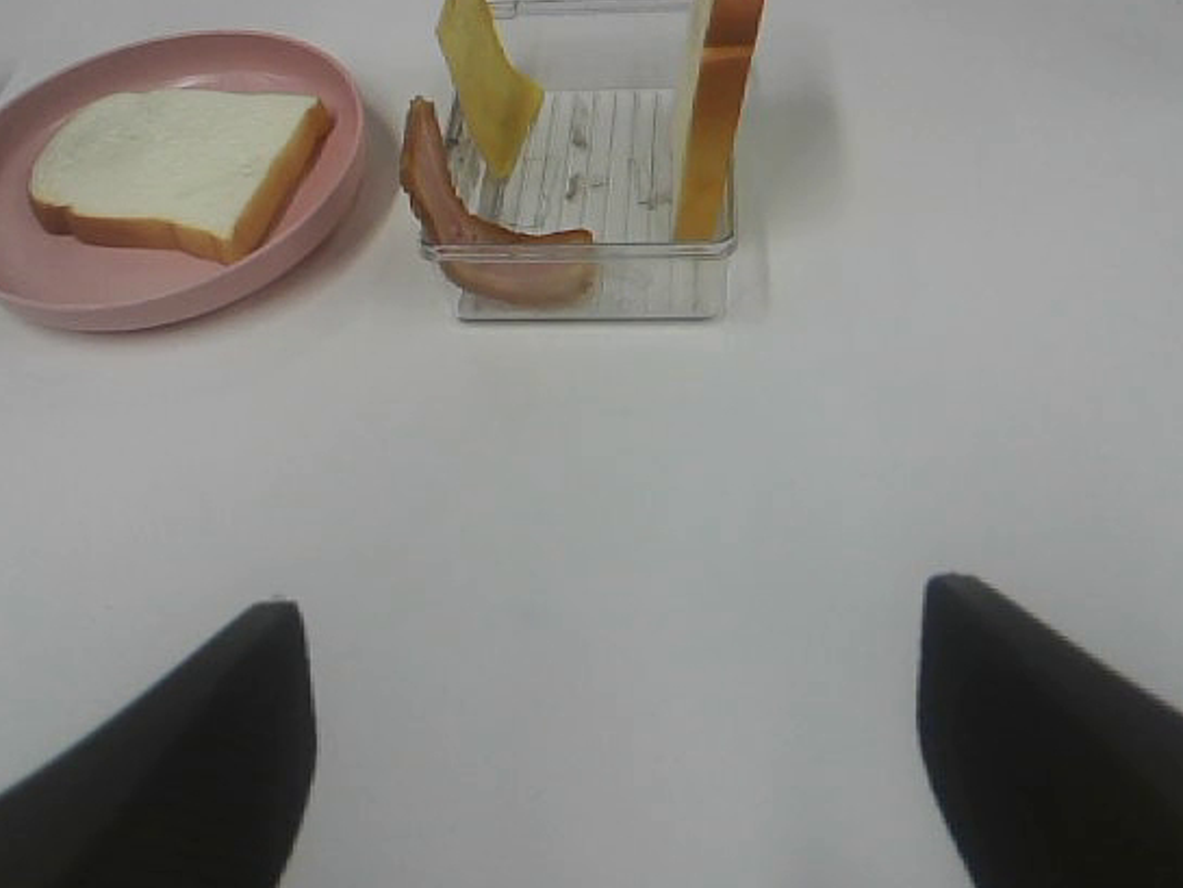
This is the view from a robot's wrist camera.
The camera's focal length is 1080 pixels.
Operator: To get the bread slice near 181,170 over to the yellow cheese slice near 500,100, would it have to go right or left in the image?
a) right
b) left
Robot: a
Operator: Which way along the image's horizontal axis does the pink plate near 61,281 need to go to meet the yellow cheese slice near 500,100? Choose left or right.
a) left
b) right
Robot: b
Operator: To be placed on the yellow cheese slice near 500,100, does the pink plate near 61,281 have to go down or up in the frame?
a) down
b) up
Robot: b
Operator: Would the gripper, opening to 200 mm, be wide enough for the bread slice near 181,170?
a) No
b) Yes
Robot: b
